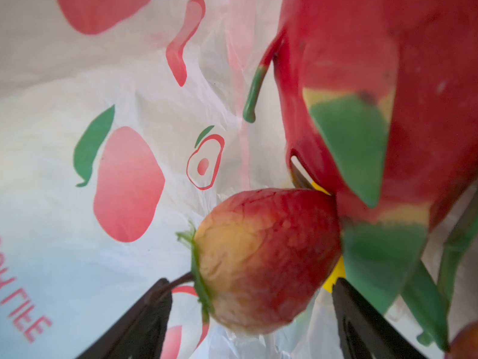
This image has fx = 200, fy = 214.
I need to move sideways to line up with the big strawberry at (x=264, y=242), and the move is 0.7cm to the right.
Per the wrist feed, pointing the jaws at the big strawberry at (x=264, y=242) needs a move up.
